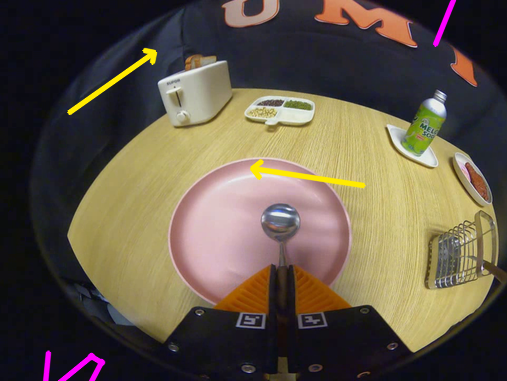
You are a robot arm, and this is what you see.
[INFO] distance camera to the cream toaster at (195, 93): 31.5 cm
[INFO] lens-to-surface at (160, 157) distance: 34.1 cm
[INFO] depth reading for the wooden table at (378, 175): 24.6 cm
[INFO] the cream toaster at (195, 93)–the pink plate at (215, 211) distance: 30.5 cm
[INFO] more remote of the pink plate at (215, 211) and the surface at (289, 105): The surface at (289, 105)
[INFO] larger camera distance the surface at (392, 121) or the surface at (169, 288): The surface at (392, 121)
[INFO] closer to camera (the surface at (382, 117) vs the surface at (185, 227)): The surface at (185, 227)
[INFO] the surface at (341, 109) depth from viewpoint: 42.1 cm
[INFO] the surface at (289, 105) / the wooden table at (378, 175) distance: 30.3 cm
